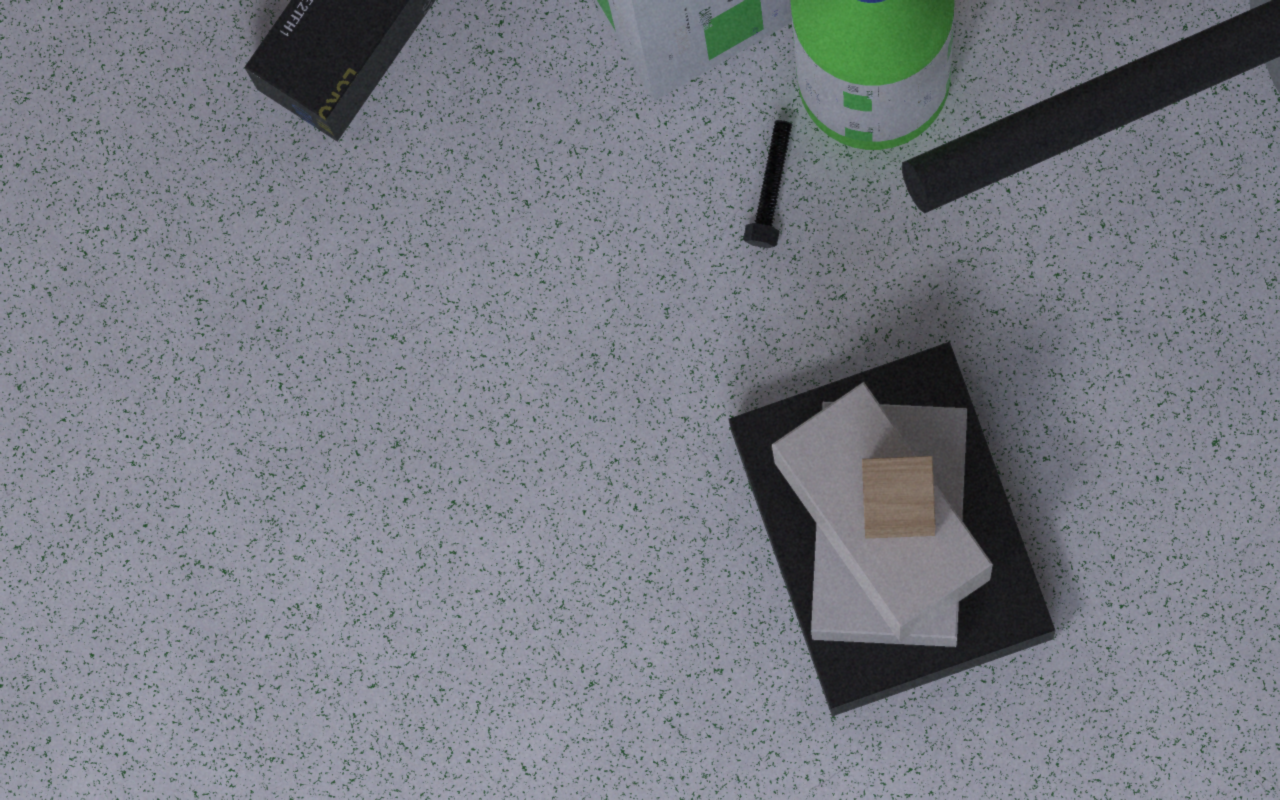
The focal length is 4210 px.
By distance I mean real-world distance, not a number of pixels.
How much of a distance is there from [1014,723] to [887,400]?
0.464 feet

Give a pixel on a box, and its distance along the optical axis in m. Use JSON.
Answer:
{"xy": [836, 505], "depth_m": 1.627}

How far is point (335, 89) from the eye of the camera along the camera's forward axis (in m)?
1.737

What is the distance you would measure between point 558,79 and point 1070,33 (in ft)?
0.708

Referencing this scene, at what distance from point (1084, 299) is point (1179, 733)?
184 mm

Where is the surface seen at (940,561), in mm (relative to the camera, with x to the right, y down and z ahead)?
(116, 62, 1621)

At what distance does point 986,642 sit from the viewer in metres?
1.688

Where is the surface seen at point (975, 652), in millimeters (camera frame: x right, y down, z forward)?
(135, 101, 1687)

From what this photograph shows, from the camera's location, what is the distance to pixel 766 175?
175.1 centimetres

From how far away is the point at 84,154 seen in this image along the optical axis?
5.836 feet

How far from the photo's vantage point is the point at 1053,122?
161.8 centimetres

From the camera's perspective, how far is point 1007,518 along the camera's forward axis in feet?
5.565

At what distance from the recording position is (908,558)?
162.2 centimetres

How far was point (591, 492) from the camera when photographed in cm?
174.0

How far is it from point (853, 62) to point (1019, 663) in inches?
10.33
